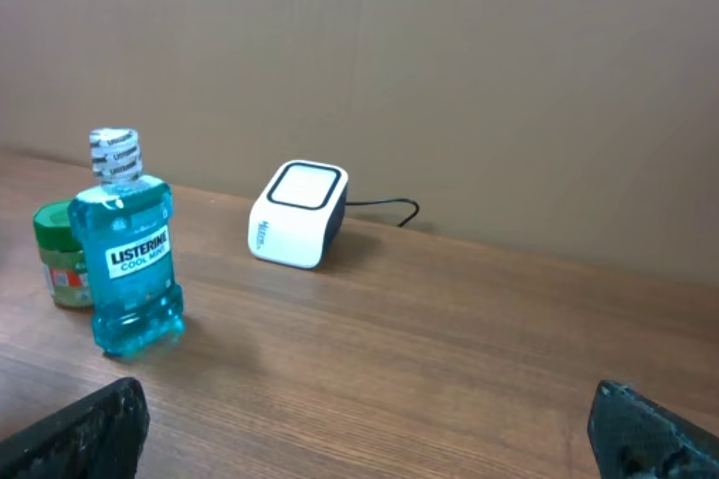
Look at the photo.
For alignment with the green-lidded jar, is a rightward move of the end effector required? Answer yes or no. Answer: No.
For alignment with the mouthwash bottle, is a rightward move of the end effector required? Answer yes or no. Answer: No.
How far forward until the jaws are level with the mouthwash bottle? A rough figure will do. Answer: 23 centimeters.
